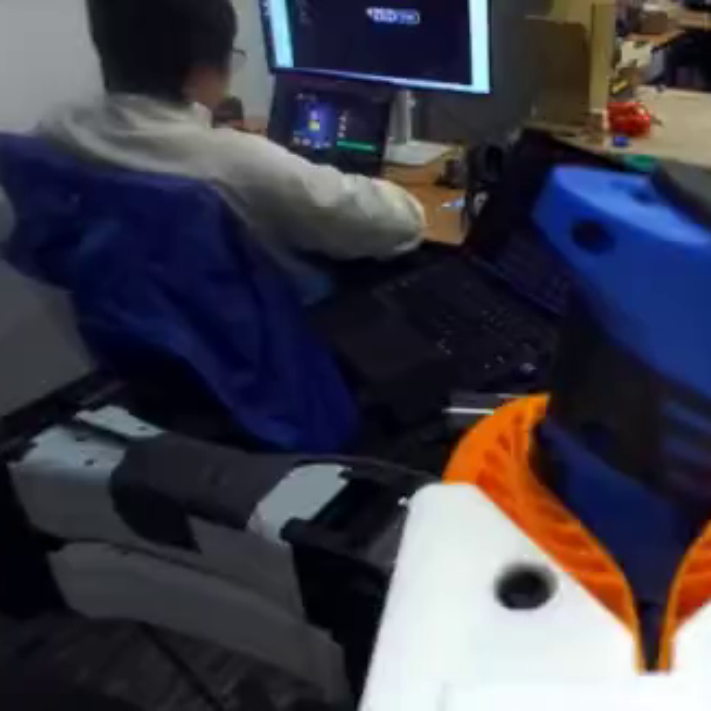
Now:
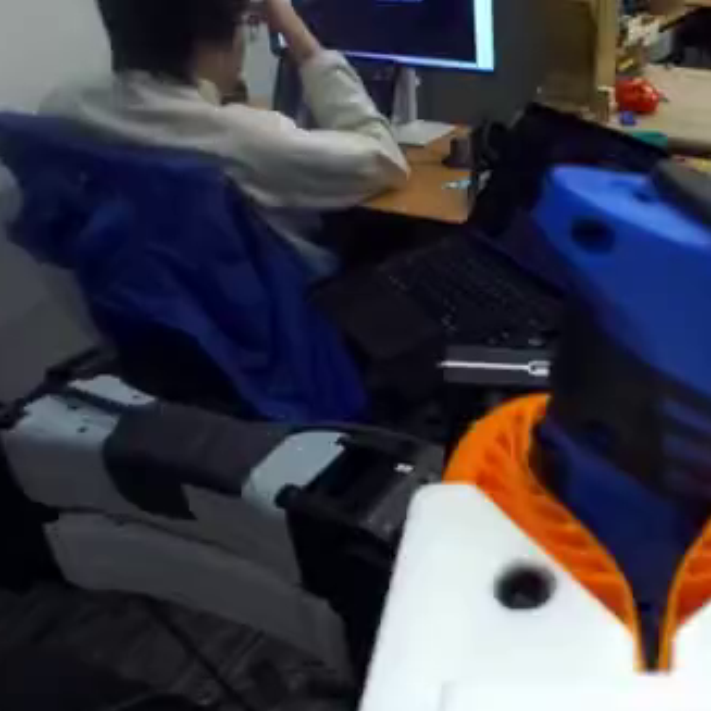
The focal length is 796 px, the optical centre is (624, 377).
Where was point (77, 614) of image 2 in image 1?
[63, 632]
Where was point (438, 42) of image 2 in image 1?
[433, 64]
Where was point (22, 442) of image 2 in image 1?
[30, 474]
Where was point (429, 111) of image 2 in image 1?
[424, 132]
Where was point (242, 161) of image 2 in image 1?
[233, 184]
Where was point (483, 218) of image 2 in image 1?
[479, 243]
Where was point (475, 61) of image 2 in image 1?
[470, 84]
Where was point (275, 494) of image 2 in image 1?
[279, 528]
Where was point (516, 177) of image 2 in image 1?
[511, 202]
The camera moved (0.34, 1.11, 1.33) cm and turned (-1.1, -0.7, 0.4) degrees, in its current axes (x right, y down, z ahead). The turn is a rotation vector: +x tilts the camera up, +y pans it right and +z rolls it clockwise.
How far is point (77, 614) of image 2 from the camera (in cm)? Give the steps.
In image 1: (63, 632)
Lens distortion: small
Corrected for the turn = (63, 632) rotated by (1.1, 0.7, -0.4) degrees = (82, 617)
Shift in x = 82 - 77 = 5 px, too small to triangulate
Estimated depth: about 166.7 cm
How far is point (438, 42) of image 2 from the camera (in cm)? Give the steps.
In image 1: (433, 64)
Lens distortion: small
Corrected for the turn = (433, 64) rotated by (1.1, 0.7, -0.4) degrees = (440, 48)
Shift in y = 48 - 42 = 6 px, too small to triangulate
Estimated depth: about 181.9 cm
